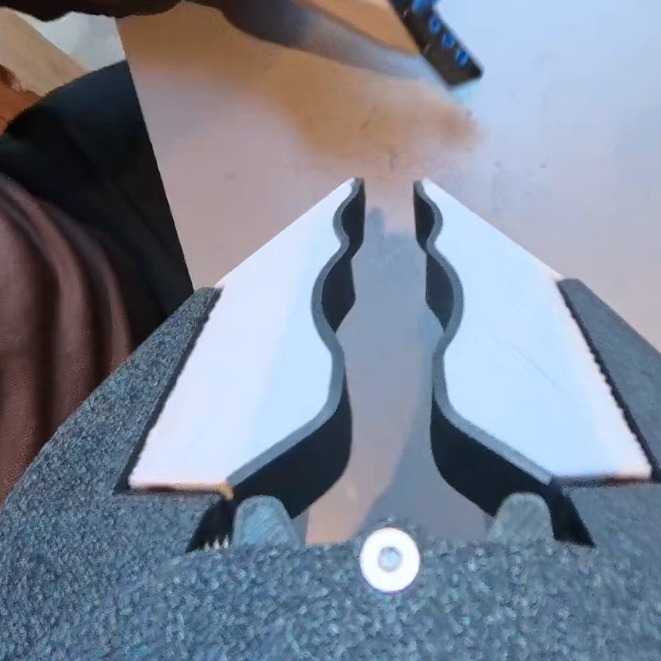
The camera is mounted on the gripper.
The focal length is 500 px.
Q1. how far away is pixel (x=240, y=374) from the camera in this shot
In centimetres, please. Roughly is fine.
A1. 8 cm

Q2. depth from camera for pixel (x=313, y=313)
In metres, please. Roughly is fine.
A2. 0.09 m

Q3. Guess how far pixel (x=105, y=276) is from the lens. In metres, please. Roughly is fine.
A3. 0.32 m

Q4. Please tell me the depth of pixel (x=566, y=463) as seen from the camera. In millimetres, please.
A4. 66 mm

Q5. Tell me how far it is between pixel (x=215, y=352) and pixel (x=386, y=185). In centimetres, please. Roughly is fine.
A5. 15 cm

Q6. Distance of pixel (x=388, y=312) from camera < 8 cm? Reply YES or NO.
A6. NO

